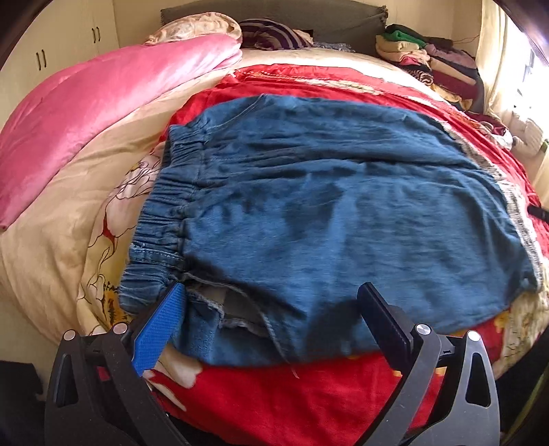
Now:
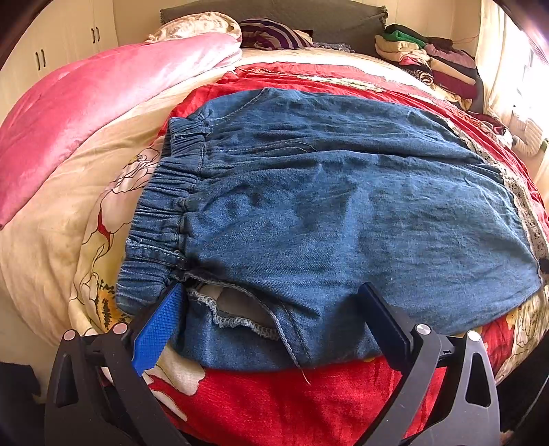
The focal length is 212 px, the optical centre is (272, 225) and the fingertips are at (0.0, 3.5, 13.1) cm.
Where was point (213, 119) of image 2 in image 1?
[211, 126]
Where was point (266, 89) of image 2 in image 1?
[262, 95]
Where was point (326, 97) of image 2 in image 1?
[321, 103]
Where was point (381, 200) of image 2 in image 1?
[366, 206]
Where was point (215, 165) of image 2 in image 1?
[211, 176]
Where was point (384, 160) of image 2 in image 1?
[371, 168]
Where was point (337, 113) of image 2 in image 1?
[331, 119]
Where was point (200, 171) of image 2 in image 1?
[197, 181]
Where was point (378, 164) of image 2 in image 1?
[365, 172]
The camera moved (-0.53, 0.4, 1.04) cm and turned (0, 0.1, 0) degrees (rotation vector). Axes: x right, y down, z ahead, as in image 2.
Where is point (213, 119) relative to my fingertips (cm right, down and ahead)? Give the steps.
Same point in image 1: (211, 126)
Lens distortion: too large to triangulate
Depth ≈ 19.3 cm
Right of the camera ≈ -6.1 cm
Down from the camera ≈ -11.1 cm
Offset = (right, down, depth) − fingertips = (-6.1, -11.1, 19.3) − (0.0, 3.5, 13.1) = (-6.1, -14.6, 6.2) cm
Would the fingertips close on that exact spot? no
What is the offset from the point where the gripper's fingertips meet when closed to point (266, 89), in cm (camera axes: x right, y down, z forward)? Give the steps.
Same point in image 1: (262, 95)
Lens distortion: too large to triangulate
Depth ≈ 22.0 cm
Right of the camera ≈ -0.8 cm
Down from the camera ≈ -16.8 cm
Offset = (right, down, depth) − fingertips = (-0.8, -16.8, 22.0) − (0.0, 3.5, 13.1) = (-0.8, -20.3, 8.9) cm
Would the fingertips close on that exact spot? no
